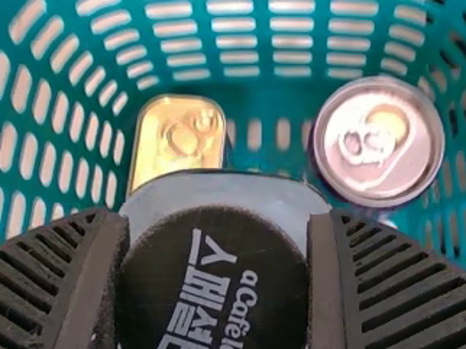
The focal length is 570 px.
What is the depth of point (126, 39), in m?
0.339
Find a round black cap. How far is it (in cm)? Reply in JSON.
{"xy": [214, 281], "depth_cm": 10.8}
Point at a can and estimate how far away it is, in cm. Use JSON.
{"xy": [378, 132], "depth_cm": 24.0}
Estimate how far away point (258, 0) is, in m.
0.313
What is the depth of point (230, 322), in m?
0.107
